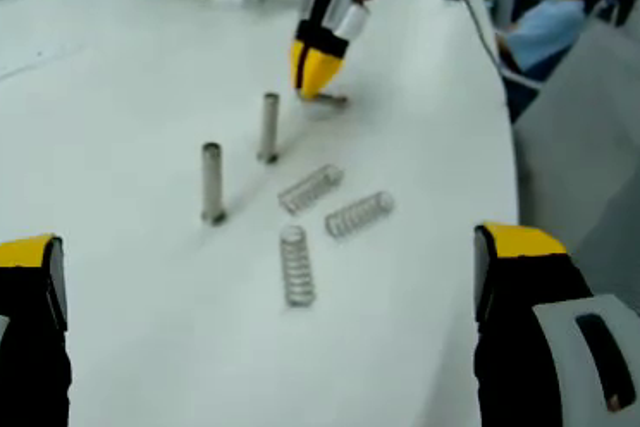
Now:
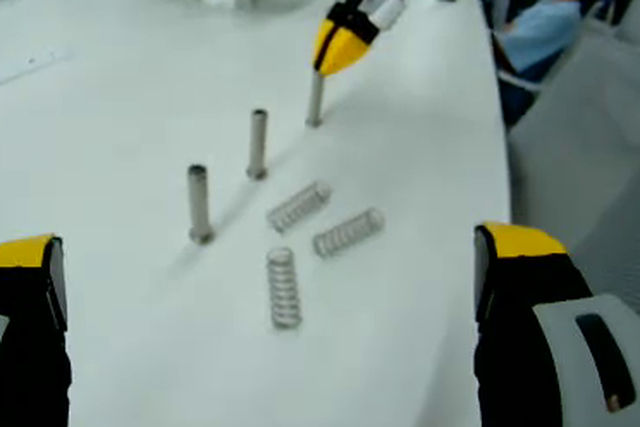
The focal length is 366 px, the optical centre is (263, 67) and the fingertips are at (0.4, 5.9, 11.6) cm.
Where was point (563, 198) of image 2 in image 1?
[568, 187]
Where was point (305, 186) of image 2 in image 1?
[316, 169]
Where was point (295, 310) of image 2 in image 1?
[308, 288]
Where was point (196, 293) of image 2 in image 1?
[208, 272]
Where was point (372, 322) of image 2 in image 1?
[384, 301]
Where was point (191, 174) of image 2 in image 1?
[205, 152]
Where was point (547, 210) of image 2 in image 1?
[555, 202]
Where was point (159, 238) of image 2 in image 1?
[169, 220]
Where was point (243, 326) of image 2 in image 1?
[254, 305]
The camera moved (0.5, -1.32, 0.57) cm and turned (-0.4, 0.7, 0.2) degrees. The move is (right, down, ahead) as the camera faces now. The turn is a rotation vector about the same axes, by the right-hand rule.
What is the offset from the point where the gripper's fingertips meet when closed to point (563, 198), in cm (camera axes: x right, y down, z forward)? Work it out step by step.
In image 1: (568, 187)
Lens distortion: too large to triangulate
Estimated depth ≈ 21.1 cm
Right of the camera ≈ 24.8 cm
Down from the camera ≈ 10.9 cm
Offset = (right, down, depth) - fingertips = (24.8, 10.9, 21.1) - (0.4, 5.9, 11.6) = (24.4, 5.0, 9.5) cm
If I closed now, would that point be between the fingertips? no
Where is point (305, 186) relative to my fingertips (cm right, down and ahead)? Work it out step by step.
In image 1: (316, 169)
Lens distortion: too large to triangulate
Estimated depth ≈ 27.4 cm
Right of the camera ≈ 3.3 cm
Down from the camera ≈ 9.3 cm
Offset = (right, down, depth) - fingertips = (3.3, 9.3, 27.4) - (0.4, 5.9, 11.6) = (2.9, 3.4, 15.8) cm
If I closed now, would that point be between the fingertips? no
